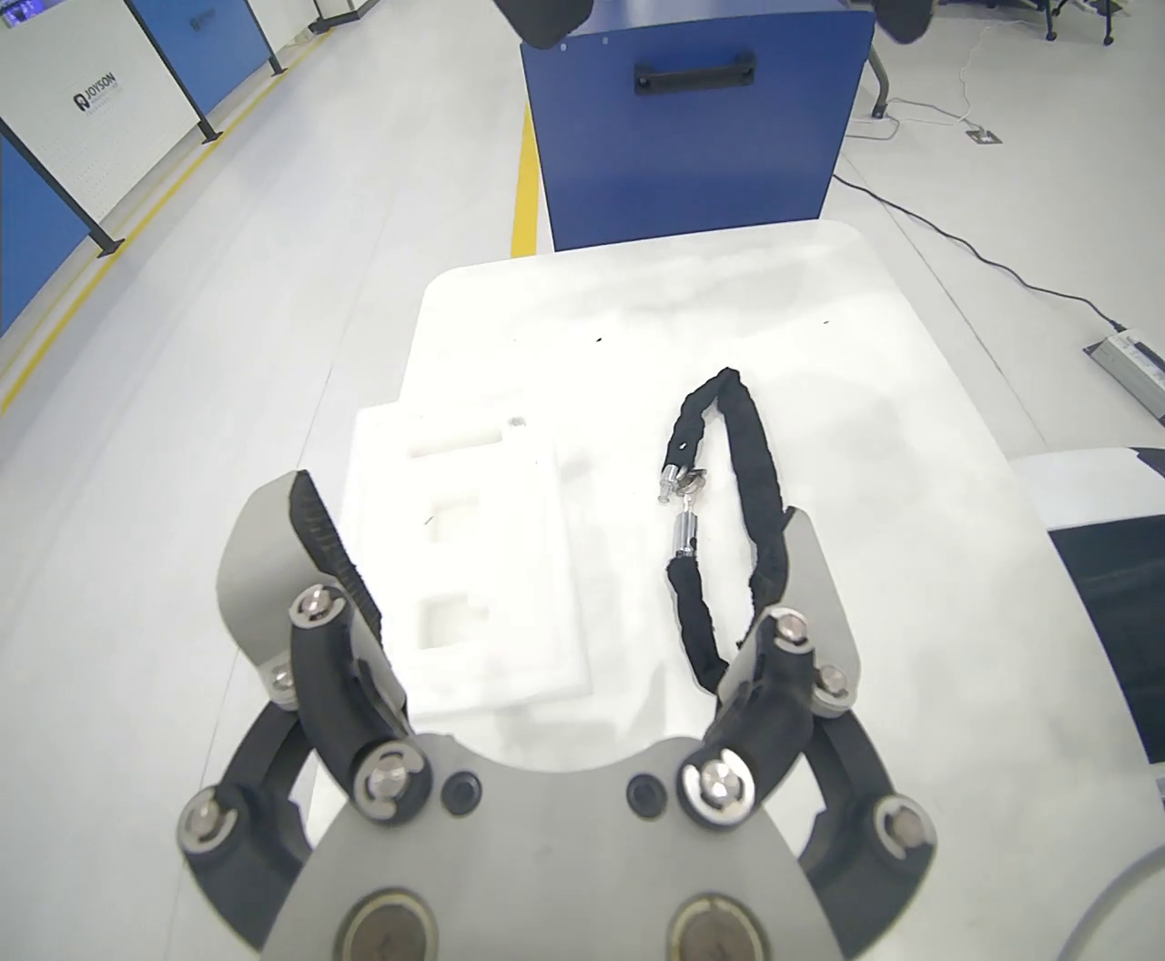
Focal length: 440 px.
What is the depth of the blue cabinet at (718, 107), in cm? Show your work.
Real span ≈ 39.8 cm
Edges: (535, 130), (856, 90)
Apparent span = √((856 − 535)² + (130 − 90)²) = 323 px
Distance from the camera = focal length × real span ÷ apparent span = 440 × 39.8 ÷ 323 = 54.2 cm
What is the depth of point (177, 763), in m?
0.901
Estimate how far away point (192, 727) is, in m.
0.938
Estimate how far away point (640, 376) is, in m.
0.478
